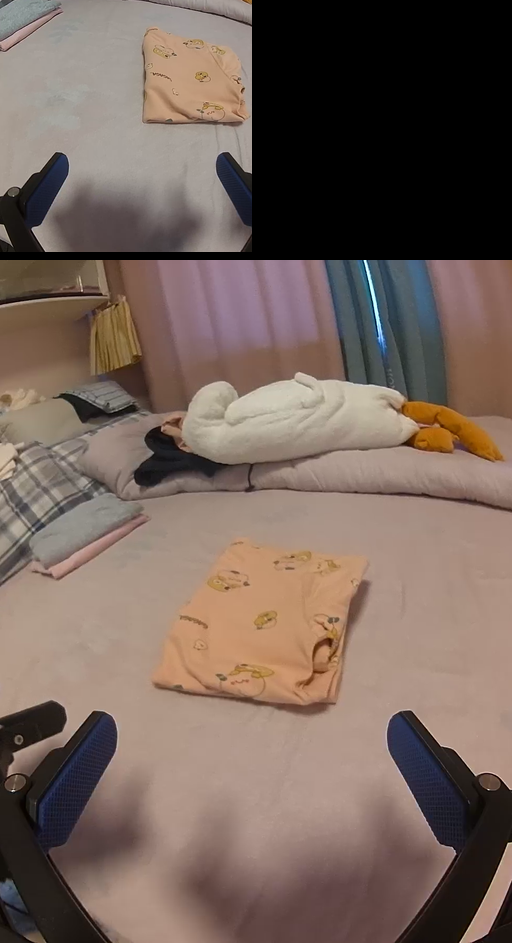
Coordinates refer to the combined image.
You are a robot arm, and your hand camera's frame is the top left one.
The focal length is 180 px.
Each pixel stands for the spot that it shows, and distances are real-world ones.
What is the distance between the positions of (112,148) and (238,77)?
0.780ft

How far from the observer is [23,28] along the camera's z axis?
1.244ft

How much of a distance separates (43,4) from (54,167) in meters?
0.543

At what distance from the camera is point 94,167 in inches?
8.32

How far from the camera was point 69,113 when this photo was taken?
257 mm

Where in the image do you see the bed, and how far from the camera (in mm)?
[57, 102], 268 mm

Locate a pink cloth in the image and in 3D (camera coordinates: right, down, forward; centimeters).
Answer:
[17, 36], at (-30.4, -22.7, 37.1)

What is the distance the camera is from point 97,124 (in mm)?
246

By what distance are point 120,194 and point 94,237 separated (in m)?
0.060

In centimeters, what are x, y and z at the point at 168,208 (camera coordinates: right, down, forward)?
(4.5, 9.5, 18.3)

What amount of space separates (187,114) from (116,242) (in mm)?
188

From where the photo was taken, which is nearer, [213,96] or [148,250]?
[148,250]

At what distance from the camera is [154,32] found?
0.332 m

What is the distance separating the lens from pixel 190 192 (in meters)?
0.192

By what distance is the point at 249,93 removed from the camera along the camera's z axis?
0.283 metres

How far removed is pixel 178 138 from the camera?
9.21 inches

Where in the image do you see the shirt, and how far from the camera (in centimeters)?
(189, 79), 27.1 centimeters

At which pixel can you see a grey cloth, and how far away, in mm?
(17, 14), 365 mm

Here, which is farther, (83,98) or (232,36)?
(232,36)

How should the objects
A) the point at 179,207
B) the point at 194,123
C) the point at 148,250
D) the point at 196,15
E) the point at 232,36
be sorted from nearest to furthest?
the point at 148,250 → the point at 179,207 → the point at 194,123 → the point at 232,36 → the point at 196,15

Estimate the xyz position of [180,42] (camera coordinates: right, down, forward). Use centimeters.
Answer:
(11.0, -16.9, 32.0)
